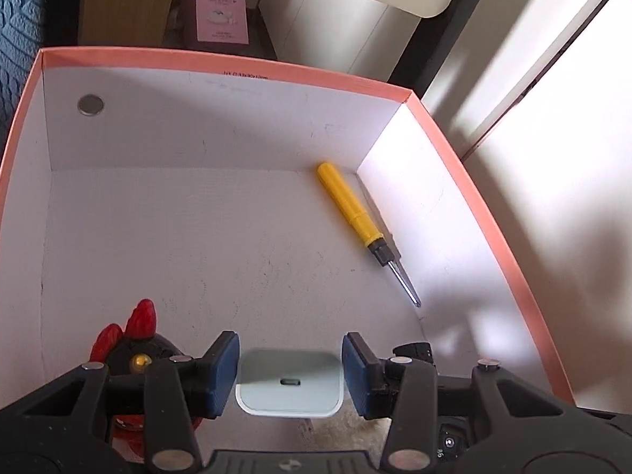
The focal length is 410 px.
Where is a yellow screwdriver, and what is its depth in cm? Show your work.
Position in the image: (329, 176)
Edge pixels: (320, 164), (419, 306)
Size in pixels = √((419 - 320)² + (306 - 164)²) = 173 px
Physical size ≈ 16.3 cm
Depth = focal length × physical size / size in pixels = 410 × 16.3 / 173 = 38.6 cm
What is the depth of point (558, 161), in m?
0.353
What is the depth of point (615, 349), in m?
0.297
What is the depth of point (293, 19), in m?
0.994
